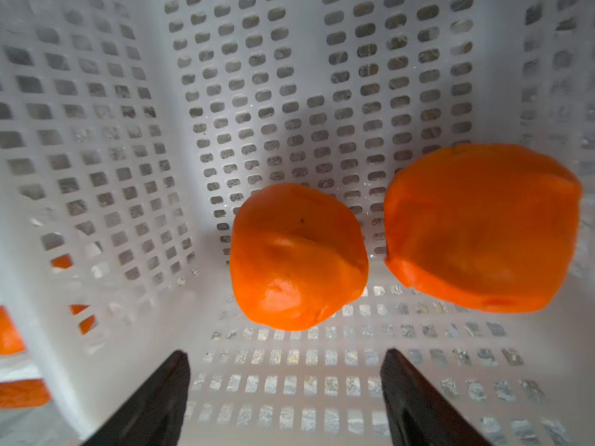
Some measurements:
The 3D distance between the point at <472, 237> and the point at <388, 114> comes to 9 centimetres.
The 3D distance between the point at <217, 260> and the point at <564, 220> comes to 20 centimetres.
The 3D distance between the point at <355, 348> and the point at <524, 410> comes to 7 centimetres.
